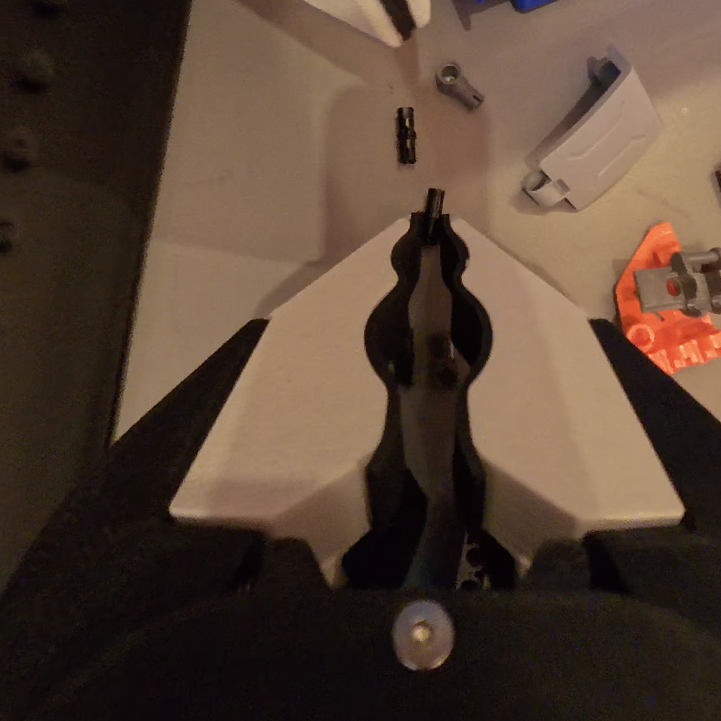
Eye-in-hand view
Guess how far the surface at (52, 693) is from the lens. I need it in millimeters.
59 mm

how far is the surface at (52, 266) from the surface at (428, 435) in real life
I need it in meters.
0.110 m

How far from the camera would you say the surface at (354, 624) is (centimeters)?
5.6 cm

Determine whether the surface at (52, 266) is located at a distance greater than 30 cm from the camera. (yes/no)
No

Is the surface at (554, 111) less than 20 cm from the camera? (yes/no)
Yes

